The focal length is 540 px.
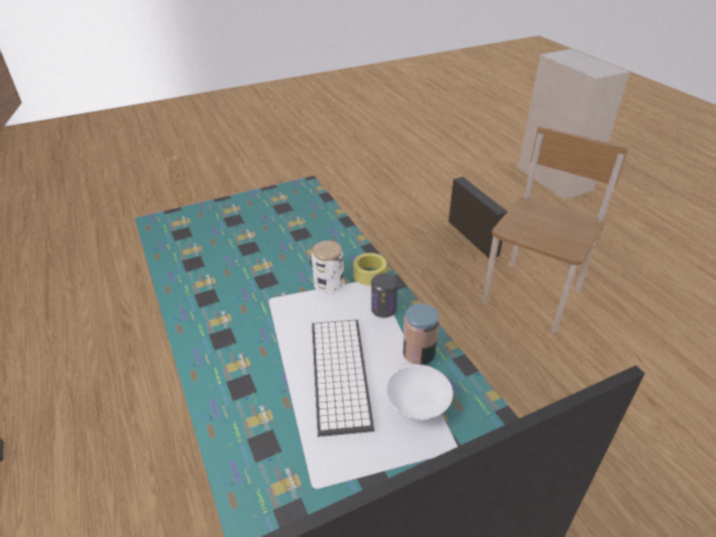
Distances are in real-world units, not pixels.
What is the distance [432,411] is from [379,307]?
1.111 ft

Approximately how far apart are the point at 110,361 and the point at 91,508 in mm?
748

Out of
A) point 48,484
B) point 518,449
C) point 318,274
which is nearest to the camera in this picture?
point 518,449

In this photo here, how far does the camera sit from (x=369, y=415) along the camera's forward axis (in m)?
1.255

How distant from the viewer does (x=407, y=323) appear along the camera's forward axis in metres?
1.327

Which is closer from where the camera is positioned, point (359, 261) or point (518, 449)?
point (518, 449)

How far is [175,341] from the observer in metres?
1.463

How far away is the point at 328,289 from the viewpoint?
5.206 ft

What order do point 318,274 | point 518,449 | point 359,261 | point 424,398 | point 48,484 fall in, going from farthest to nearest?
point 48,484 > point 359,261 > point 318,274 > point 424,398 > point 518,449

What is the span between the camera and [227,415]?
127.7 cm

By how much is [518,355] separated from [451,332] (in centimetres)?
33.9

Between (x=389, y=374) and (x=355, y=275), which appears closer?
(x=389, y=374)

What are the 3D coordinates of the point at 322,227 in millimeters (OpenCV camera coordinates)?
(-122, -141, 1878)

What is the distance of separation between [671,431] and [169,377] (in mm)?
2217

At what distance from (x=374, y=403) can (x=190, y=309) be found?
618mm

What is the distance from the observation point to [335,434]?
122.5 cm

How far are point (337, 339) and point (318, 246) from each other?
0.284 metres

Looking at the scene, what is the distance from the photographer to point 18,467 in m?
2.176

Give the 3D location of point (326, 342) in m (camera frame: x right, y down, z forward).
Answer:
(-0.084, 0.196, 1.432)

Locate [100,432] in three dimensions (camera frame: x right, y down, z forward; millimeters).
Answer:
(-1092, 694, 2299)

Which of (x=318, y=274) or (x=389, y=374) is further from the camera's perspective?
(x=318, y=274)

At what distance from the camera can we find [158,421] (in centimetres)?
234.0

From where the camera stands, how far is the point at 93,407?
2.397 m
